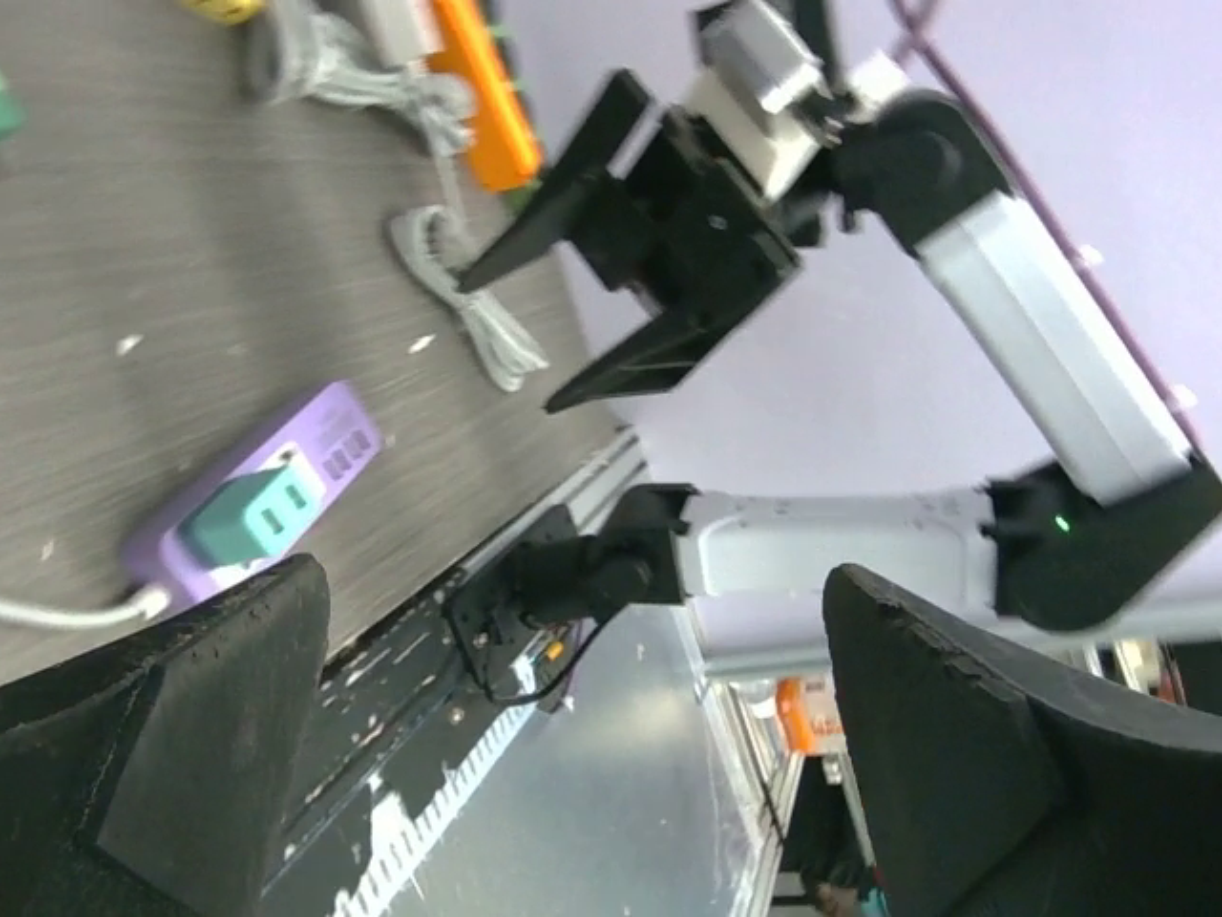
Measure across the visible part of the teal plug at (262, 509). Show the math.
Actual size ≈ 5.4 cm
Opposite edges: (208, 564), (299, 474)
Apparent size = sqrt((299 - 208)^2 + (564 - 474)^2) = 128 px
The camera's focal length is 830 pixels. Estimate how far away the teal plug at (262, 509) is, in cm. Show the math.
Distance from the camera = focal length * actual size / apparent size = 830 * 5.4 / 128 = 35.0 cm
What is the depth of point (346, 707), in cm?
46.5
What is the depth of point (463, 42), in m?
0.623
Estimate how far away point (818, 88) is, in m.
0.317
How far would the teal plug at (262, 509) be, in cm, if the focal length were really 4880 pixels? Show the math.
Distance from the camera = focal length * actual size / apparent size = 4880 * 5.4 / 128 = 205.9 cm
